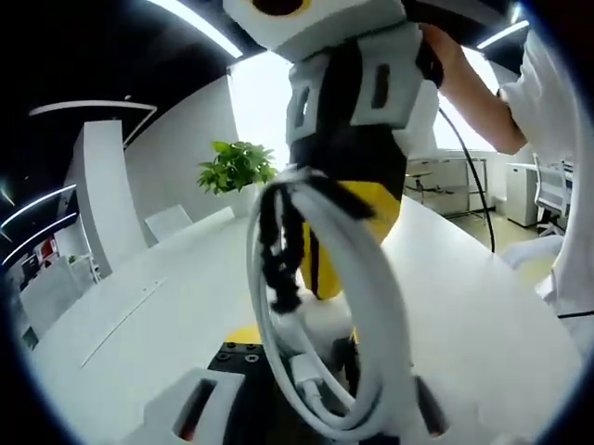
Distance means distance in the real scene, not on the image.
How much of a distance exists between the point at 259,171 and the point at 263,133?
170.1cm

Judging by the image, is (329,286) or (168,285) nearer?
(329,286)

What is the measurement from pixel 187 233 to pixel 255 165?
0.476 metres

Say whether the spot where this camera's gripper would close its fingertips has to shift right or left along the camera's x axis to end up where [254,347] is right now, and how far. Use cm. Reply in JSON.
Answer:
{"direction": "left", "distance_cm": 2.1}

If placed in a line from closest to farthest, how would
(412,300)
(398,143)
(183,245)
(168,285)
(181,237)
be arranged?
1. (398,143)
2. (412,300)
3. (168,285)
4. (183,245)
5. (181,237)

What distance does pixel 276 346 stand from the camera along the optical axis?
0.070 meters

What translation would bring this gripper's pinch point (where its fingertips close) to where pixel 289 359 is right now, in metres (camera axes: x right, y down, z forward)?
(-0.004, 0.000, -0.058)

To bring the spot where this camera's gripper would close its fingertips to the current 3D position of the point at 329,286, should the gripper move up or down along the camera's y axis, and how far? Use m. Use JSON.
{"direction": "up", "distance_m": 0.028}

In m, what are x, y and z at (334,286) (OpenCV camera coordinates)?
(0.012, 0.023, 0.083)

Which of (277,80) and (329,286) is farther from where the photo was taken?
(277,80)

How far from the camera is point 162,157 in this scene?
2.172 m

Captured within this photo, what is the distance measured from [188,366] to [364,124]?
0.225 meters

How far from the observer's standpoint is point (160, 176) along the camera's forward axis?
2261 millimetres

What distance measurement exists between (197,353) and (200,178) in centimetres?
83.9

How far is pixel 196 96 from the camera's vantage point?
187.4 centimetres

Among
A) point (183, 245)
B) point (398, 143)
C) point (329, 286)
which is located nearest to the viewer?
point (398, 143)

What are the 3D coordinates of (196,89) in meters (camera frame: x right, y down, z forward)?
(-1.519, -1.991, 1.832)

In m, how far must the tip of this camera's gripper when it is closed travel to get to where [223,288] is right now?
0.190

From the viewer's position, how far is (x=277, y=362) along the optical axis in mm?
63

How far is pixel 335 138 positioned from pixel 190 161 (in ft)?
9.166

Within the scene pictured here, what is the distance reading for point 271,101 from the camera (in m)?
1.966

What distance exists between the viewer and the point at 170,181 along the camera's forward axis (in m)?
2.281

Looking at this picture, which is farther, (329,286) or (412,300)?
(412,300)

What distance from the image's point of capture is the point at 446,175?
1.901m

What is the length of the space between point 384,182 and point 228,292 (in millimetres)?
252

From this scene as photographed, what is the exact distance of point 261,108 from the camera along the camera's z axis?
6.580 feet

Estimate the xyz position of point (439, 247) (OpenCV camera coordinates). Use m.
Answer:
(0.183, 0.020, 0.224)
